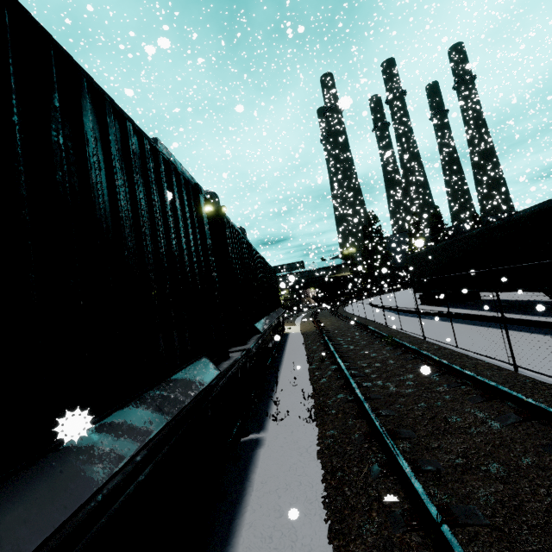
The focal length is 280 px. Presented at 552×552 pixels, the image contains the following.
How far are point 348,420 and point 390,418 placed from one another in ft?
2.13

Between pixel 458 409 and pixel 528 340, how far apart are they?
6759mm

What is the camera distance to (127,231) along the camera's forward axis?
2.20 meters

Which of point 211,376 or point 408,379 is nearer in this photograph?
point 211,376

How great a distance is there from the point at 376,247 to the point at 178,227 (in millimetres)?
70018

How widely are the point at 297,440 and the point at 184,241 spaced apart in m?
3.45

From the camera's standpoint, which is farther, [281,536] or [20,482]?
[281,536]

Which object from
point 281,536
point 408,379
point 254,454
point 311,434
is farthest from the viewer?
point 408,379

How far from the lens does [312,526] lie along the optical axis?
2.70 metres

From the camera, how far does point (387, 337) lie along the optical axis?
9.96m

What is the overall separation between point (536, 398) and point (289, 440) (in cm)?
383

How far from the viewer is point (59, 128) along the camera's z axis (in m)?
1.69

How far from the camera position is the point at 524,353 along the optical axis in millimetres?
7648

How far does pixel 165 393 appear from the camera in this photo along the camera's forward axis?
2.14 metres

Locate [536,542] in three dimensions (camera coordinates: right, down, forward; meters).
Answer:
(2.02, 2.06, 2.13)

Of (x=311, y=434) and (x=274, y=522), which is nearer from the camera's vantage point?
(x=274, y=522)

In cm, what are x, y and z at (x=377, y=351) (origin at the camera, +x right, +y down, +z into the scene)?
(324, 241, 883)

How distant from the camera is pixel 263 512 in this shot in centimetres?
287

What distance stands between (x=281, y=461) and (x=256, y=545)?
127cm

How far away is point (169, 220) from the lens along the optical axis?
303 centimetres

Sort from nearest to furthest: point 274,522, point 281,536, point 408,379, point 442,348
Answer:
1. point 281,536
2. point 274,522
3. point 408,379
4. point 442,348

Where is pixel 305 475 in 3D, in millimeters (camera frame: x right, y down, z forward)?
(373, 2502, 3459)

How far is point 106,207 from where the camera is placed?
6.72ft
